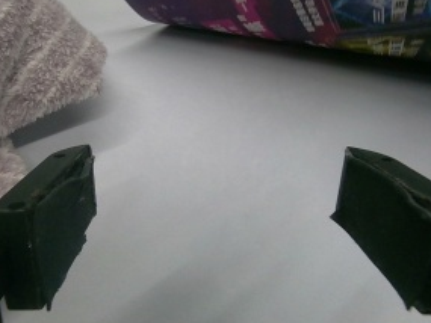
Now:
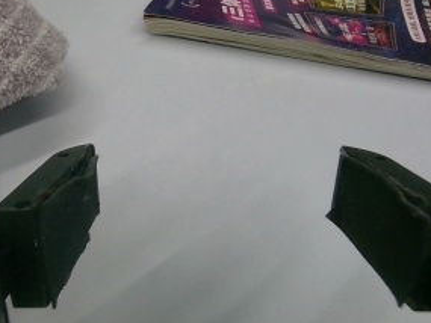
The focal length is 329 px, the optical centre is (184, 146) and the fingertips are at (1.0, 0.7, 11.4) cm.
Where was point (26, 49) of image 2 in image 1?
[73, 59]
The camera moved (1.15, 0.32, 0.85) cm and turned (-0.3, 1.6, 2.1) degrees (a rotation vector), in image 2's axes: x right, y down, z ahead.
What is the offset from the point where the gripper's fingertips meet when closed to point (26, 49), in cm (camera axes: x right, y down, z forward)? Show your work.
Match in image 1: (73, 59)
Lens distortion: small
With the camera's turn undone = (73, 59) rotated by (0.3, -1.6, -2.1) degrees = (59, 61)
Shift in x = 59 - 26 = 33 px
Pixels from centre = 59 - 184 = -125 px
Depth = (focal length × move right - pixels from centre × move ahead) / shift = (329 × 1.15 - (-125) × 0.85) / 33 = (378.35 - (-106.25)) / 33 = 484.6 / 33 = 14.7 cm
Right of the camera = (x - centre x) × depth / focal length = (26 - 184) × 14.7 / 329 = -7.1 cm
Down from the camera = (y - centre y) × depth / focal length = (49 - 146) × 14.7 / 329 = -4.3 cm
Offset = (right, down, depth) - fingertips = (-7.1, -4.3, 14.7) - (1.0, 0.7, 11.4) = (-8.1, -5.0, 3.3) cm
Between the fingers? no
